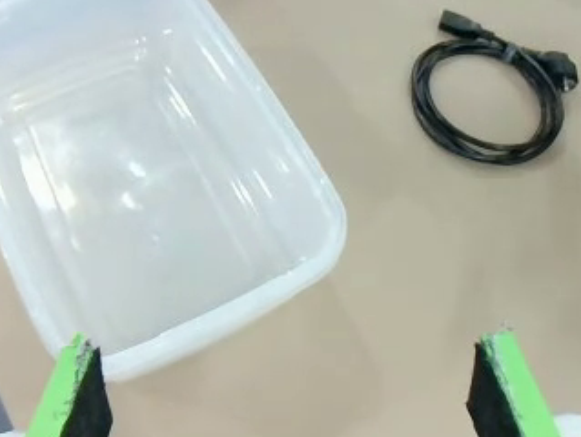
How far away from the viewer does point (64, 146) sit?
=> Roughly 21.4 in
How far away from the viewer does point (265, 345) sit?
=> Roughly 19.8 in
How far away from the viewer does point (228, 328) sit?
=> Roughly 15.6 in
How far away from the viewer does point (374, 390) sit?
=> Roughly 19.5 in
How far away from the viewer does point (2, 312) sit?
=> Roughly 19.1 in
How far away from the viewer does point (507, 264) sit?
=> Roughly 22.0 in
